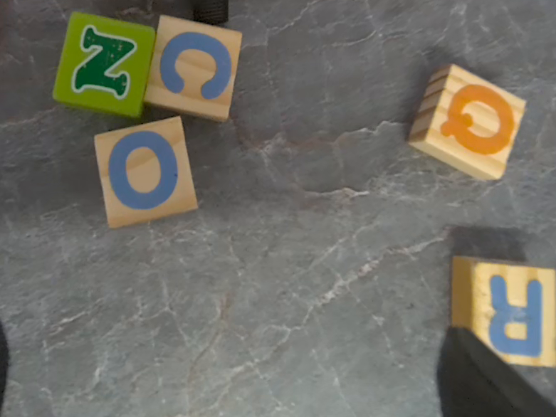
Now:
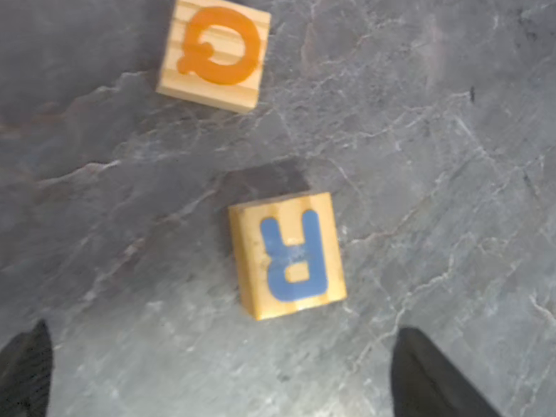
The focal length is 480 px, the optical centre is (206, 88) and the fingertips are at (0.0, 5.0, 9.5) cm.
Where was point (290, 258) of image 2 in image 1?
[512, 316]
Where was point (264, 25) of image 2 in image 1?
[519, 110]
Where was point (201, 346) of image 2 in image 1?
[410, 366]
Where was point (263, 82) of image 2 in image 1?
[508, 158]
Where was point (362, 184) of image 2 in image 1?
out of view
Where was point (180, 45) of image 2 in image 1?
[446, 112]
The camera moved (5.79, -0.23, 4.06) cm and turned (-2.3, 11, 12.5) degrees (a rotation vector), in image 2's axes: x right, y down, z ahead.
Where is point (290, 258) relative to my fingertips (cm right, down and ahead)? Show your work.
Match in image 1: (512, 316)
Lens distortion: small
Without the rotation = (512, 316) rotated by (2.3, -11, -12.5) degrees = (426, 218)
Parallax in x = 426 - 290 = 136 px
Pixels from centre = 426 - 206 = 220 px
Depth = (focal length * move right - pixels from centre * move ahead) / parallax = (480 * 5.79 - 220 * 4.06) / 136 = (2779.2 - 893.2) / 136 = 1886 / 136 = 13.9 cm
Right of the camera: about 2.4 cm
Down from the camera: about 4.6 cm
From the fingertips = (right, down, depth) - fingertips = (2.4, 4.6, 13.9) - (0.0, 5.0, 9.5) = (2.4, -0.4, 4.4) cm
If I closed now, would that point be between the fingertips? no
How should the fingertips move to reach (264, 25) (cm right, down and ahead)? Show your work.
Match in image 1: (519, 110)
Lens distortion: small
Without the rotation = (519, 110) rotated by (2.3, -11, -12.5) degrees = (398, 37)
Parallax in x = 398 - 264 = 134 px
Pixels from centre = 398 - 206 = 192 px
Depth = (focal length * move right - pixels from centre * move ahead) / parallax = (480 * 5.79 - 192 * 4.06) / 134 = (2779.2 - 779.52) / 134 = 1999.68 / 134 = 14.9 cm
Right of the camera: about 1.8 cm
Down from the camera: about -1.8 cm
From the fingertips = (right, down, depth) - fingertips = (1.8, -1.8, 14.9) - (0.0, 5.0, 9.5) = (1.8, -6.8, 5.4) cm
If I closed now, would that point be between the fingertips? no
